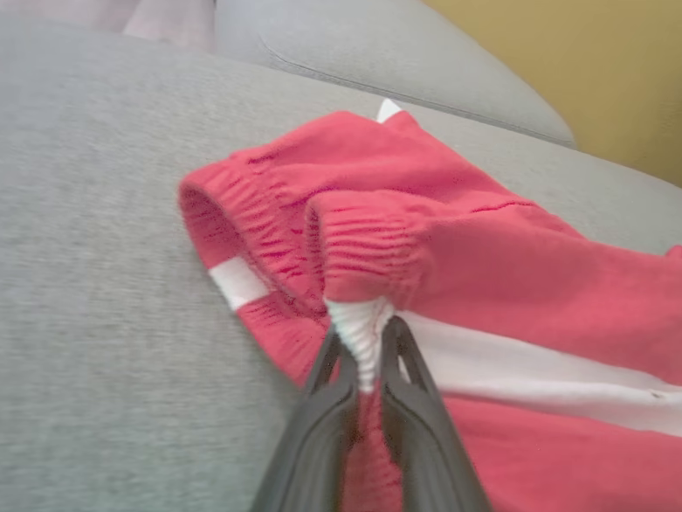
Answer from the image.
How much is the distance from pixel (237, 298) to the red shorts located at (506, 295)?
The distance is about 3.6 in.
Let me know the depth of the red shorts located at (506, 295).
It's roughly 5.6 in from the lens.
Which is further off, pixel (119, 111) or pixel (595, 134)?
Farther: pixel (595, 134)
Please report the distance between the lens and pixel (137, 113).
Close to 8.6 in.
